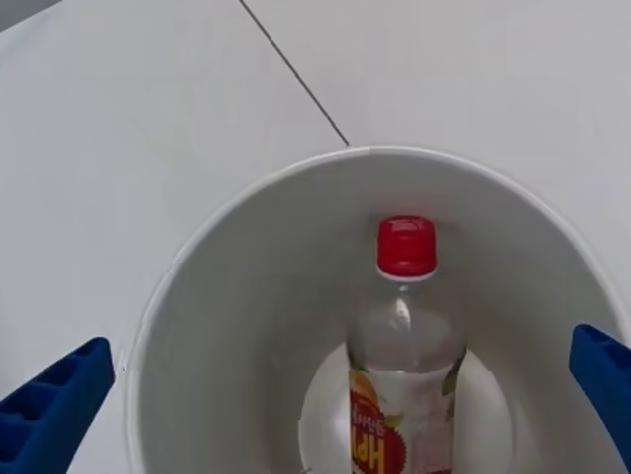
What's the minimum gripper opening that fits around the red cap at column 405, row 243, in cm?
Somewhere near 3.0 cm.

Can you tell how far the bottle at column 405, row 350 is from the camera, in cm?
About 30.9 cm from the camera.

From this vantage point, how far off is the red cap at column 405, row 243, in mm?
About 315 mm.

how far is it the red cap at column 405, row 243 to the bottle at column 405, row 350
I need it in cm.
Close to 5.4 cm.

